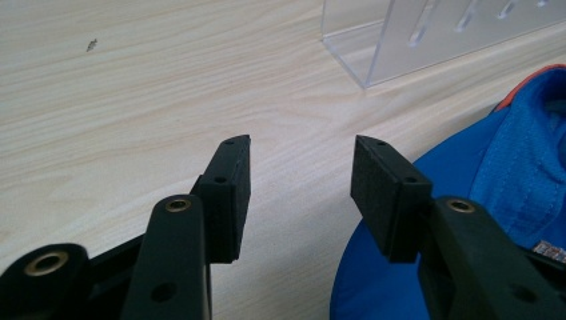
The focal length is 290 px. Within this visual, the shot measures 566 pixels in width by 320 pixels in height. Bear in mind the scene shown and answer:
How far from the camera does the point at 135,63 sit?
214 mm

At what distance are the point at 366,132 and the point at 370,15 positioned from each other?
11.7 centimetres

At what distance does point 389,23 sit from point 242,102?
99 mm

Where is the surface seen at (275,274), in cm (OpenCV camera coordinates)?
(-0.3, 5.3, 13.3)

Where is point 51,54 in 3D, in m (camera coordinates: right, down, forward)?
(-0.176, -0.081, 0.219)

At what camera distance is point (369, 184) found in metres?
0.095

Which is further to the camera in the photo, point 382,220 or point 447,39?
point 447,39

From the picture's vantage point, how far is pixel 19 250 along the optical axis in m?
0.138

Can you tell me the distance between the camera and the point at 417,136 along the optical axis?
178 millimetres

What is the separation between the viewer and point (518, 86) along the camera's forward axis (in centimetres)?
13.2

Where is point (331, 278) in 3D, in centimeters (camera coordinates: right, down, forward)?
(2.3, 5.5, 13.3)

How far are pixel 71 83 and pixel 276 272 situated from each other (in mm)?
193

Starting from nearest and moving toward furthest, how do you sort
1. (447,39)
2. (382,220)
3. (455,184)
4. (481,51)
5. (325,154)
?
(382,220) → (455,184) → (325,154) → (447,39) → (481,51)

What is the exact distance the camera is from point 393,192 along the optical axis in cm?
7.7

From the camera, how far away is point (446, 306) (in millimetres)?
65

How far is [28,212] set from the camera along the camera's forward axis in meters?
0.149

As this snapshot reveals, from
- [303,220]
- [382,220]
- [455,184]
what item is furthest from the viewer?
[303,220]

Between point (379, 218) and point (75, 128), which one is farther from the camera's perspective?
point (75, 128)

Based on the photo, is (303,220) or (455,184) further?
(303,220)

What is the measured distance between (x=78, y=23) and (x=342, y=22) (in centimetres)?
22.0

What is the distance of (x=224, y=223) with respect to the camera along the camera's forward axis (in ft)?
0.262

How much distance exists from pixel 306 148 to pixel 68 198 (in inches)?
5.23
